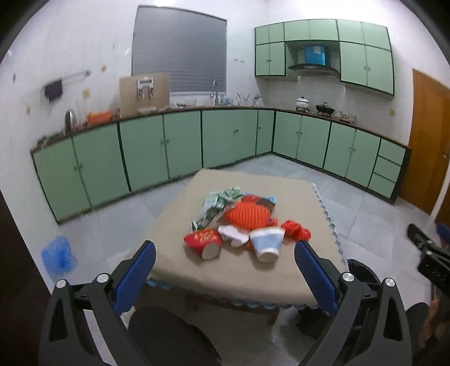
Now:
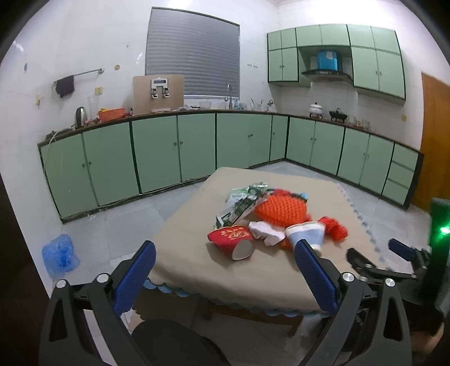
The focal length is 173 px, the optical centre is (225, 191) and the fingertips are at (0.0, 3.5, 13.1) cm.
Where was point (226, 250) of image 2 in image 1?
[198, 251]
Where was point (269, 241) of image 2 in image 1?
[235, 243]
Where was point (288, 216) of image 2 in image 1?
[251, 222]
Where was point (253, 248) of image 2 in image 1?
[220, 250]
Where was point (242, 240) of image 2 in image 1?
[210, 243]
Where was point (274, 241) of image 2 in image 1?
[238, 244]
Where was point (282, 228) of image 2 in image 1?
[247, 231]
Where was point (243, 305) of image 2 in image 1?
[213, 295]
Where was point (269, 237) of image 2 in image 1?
[234, 240]
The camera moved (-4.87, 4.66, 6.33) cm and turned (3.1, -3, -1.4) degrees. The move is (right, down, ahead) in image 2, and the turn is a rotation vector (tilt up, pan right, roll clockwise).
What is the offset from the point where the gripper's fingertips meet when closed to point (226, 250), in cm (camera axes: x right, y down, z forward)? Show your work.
In image 1: (198, 251)
Lens distortion: too large to triangulate
Depth ~ 30.3 cm
Right of the camera ~ 0.2 cm
Down from the camera ~ 10.7 cm
From the fingertips = (right, down, depth) - fingertips = (0.2, 10.7, 30.3) - (0.0, 3.5, 13.1) = (0.2, 7.2, 17.2) cm
Between the fingers? no
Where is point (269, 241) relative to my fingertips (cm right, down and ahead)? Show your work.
In image 1: (235, 243)
Lens distortion: too large to triangulate
Depth ~ 33.0 cm
Right of the camera ~ 8.9 cm
Down from the camera ~ 10.1 cm
From the fingertips = (right, down, depth) - fingertips = (8.9, 10.1, 33.0) - (0.0, 3.5, 13.1) = (8.9, 6.6, 19.9) cm
Between the fingers? no
